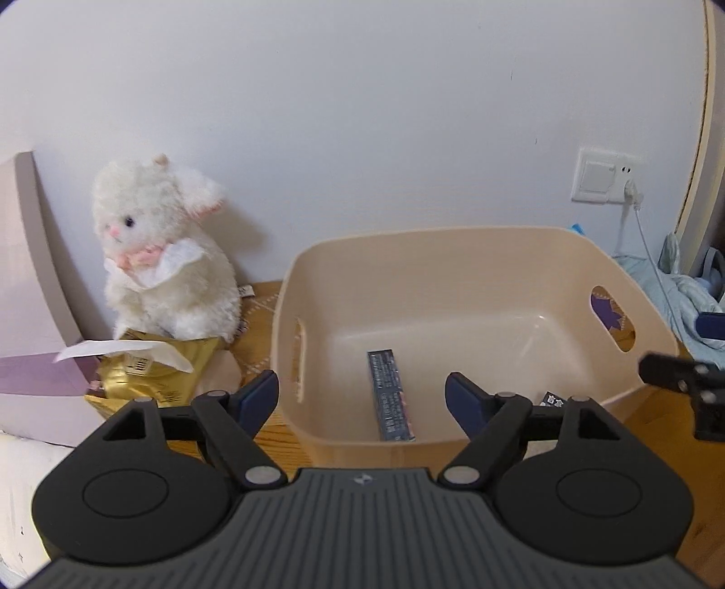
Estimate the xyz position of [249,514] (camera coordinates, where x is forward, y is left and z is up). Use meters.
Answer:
(0.048, 0.020, -0.038)

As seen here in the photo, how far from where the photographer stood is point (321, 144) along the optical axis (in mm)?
361

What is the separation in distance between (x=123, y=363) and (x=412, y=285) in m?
0.29

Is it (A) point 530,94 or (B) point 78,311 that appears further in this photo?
(B) point 78,311

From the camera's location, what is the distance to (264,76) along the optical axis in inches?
11.80

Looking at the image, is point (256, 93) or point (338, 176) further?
point (338, 176)

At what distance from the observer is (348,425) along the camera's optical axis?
29.2 cm

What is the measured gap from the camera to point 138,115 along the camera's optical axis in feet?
0.95

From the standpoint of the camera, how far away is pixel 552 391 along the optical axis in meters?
0.30

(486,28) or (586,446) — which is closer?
(586,446)

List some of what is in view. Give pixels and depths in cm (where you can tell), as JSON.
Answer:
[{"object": "white plush bunny", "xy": [163, 254], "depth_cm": 28.9}, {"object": "beige plastic bin", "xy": [453, 254], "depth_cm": 32.2}, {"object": "long dark box", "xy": [392, 395], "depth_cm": 28.2}, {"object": "pink box", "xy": [27, 317]}, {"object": "gold packet", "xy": [150, 376], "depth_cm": 24.1}]

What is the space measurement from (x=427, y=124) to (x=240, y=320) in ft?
1.09

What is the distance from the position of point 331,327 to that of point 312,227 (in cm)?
14.5

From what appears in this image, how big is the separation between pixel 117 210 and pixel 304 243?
9.56 inches

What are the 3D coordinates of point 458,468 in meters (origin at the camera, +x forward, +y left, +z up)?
(0.063, -0.020, -0.036)

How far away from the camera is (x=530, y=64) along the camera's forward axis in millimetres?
314

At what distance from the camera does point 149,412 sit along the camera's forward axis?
79mm

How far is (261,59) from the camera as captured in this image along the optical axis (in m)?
0.29
